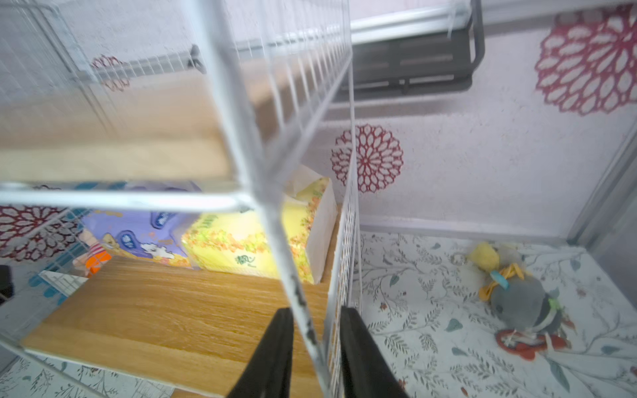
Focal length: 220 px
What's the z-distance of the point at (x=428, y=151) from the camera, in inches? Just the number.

19.4

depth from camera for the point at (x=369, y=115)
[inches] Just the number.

19.0

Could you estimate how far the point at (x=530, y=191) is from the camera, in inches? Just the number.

18.9

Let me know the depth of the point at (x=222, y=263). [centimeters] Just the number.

21.0

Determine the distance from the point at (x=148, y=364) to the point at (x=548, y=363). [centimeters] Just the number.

51.2

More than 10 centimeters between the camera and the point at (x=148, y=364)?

yes

